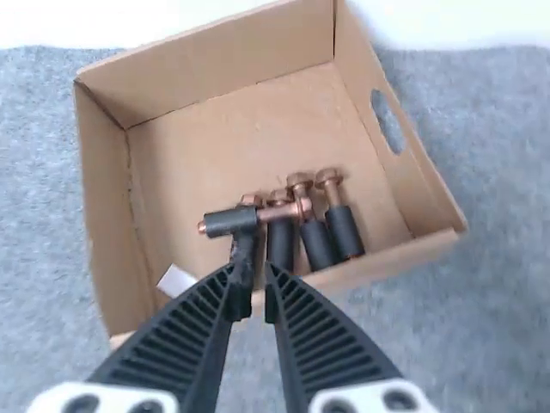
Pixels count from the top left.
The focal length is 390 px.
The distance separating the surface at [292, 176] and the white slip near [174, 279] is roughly 4 inches.
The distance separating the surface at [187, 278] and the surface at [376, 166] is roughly 6 inches.
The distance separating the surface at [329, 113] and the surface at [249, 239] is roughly 5 inches.
